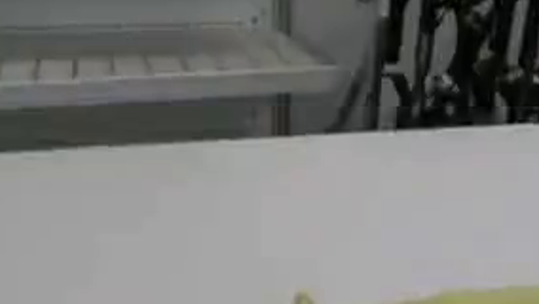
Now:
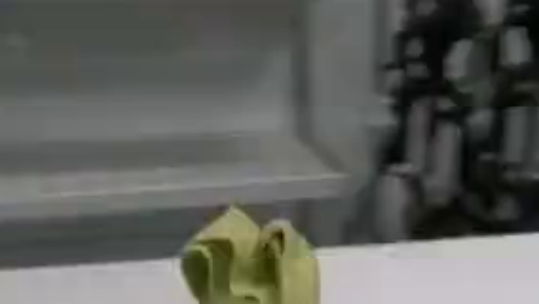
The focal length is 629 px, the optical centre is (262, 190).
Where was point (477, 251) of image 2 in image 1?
[514, 142]
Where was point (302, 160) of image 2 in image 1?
[285, 52]
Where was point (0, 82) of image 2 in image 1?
out of view
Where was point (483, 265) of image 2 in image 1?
[524, 156]
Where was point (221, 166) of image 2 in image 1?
[193, 56]
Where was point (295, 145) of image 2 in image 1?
[275, 37]
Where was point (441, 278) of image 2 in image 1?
[478, 170]
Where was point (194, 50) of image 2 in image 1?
out of view
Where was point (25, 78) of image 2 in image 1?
out of view
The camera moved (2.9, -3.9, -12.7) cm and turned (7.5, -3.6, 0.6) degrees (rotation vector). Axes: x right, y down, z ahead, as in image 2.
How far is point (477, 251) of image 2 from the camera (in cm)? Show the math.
In image 1: (514, 142)
Lens distortion: small
With the camera's turn undone = (514, 142) rotated by (-7.5, 3.6, -0.6) degrees = (561, 221)
Disparity in x = 561 - 477 = 84 px
Pixels from centre = 561 - 262 = 299 px
Depth = (focal length × move right - pixels from centre × move ahead) / disparity = (629 × 2.9 - 299 × (-12.7)) / 84 = (1824.1 - (-3797.3)) / 84 = 5621.4 / 84 = 66.9 cm
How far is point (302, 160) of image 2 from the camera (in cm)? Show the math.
In image 1: (285, 52)
Lens distortion: small
With the camera's turn undone = (285, 52) rotated by (-7.5, 3.6, -0.6) degrees = (323, 136)
Disparity in y = 136 - 160 = -24 px
Pixels from centre = 136 - 190 = -54 px
Depth = (focal length × move down - pixels from centre × move ahead) / disparity = (629 × (-3.9) - (-54) × (-12.7)) / (-24) = (-2453.1 - 685.8) / (-24) = -3138.9 / (-24) = 130.8 cm
